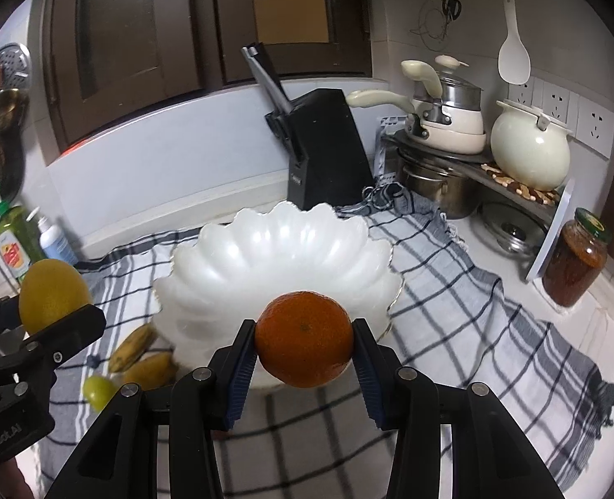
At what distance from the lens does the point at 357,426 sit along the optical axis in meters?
0.194

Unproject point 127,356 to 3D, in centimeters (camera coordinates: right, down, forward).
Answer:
(-22.3, 13.1, 23.8)

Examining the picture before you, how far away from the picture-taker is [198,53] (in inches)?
13.78

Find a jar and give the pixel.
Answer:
(577, 258)

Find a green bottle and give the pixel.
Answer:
(13, 244)

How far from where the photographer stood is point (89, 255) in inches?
16.57

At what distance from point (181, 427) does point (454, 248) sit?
0.423 meters

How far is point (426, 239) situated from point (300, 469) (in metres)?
0.380

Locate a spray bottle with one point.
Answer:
[54, 240]

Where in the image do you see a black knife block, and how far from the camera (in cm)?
(324, 156), 41.5 cm

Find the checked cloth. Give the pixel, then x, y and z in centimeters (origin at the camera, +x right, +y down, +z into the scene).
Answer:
(465, 305), at (21.0, 7.2, 28.4)

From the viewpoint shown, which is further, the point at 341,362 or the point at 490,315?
the point at 490,315

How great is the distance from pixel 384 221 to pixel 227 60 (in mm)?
460

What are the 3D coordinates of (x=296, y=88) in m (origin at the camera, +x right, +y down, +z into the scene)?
(-0.021, -0.326, 0.440)

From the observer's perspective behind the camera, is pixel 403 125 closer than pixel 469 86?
No

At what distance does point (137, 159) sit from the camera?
0.392 m

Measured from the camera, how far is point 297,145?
1.306 feet

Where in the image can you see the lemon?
[52,294]

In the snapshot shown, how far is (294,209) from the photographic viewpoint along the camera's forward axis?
0.387 metres

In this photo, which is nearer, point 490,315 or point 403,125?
point 490,315

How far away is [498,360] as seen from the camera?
0.698 ft

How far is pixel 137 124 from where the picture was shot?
35.4cm

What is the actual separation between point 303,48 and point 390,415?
63.0 cm
